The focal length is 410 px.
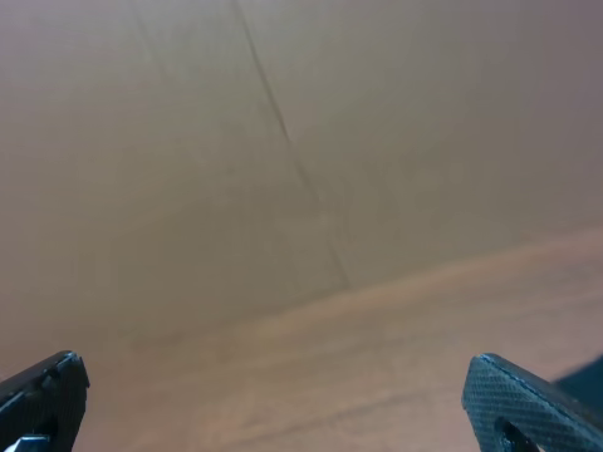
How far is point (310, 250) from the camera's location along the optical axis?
2.122ft

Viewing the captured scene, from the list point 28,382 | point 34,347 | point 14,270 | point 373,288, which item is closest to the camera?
point 28,382

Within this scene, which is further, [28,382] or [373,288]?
[373,288]

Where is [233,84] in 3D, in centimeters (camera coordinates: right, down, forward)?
(-9.8, -20.1, 57.2)

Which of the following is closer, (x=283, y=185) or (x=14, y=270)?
(x=283, y=185)

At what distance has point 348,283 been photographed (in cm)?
65.7

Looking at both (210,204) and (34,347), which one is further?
(34,347)

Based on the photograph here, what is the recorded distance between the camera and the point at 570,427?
6.6 centimetres

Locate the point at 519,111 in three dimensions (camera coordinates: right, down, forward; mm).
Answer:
(279, -148, 538)

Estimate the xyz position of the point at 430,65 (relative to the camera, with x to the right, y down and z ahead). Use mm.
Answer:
(165, -206, 534)

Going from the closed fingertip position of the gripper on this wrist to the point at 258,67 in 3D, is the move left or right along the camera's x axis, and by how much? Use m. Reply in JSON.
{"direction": "left", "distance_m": 0.054}

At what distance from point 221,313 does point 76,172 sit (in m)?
0.342

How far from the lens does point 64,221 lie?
0.689 metres

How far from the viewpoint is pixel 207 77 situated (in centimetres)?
57.3

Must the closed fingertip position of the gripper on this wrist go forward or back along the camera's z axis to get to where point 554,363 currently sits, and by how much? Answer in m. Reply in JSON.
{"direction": "forward", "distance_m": 0.280}

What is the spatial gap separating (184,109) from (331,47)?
229mm

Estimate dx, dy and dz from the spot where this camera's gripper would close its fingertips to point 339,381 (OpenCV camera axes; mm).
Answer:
(49, 139, 364)

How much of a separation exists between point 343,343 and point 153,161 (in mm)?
394

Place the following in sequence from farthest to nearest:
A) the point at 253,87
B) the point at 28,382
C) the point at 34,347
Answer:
the point at 34,347
the point at 253,87
the point at 28,382

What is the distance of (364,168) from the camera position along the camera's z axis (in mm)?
591

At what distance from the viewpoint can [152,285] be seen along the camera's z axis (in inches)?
28.03

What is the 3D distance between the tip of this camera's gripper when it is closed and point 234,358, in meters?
0.532

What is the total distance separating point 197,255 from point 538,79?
54.6cm

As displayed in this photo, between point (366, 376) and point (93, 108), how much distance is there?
1.796ft

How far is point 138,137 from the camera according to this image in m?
0.617

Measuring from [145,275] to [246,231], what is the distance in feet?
0.698

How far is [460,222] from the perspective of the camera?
598 millimetres
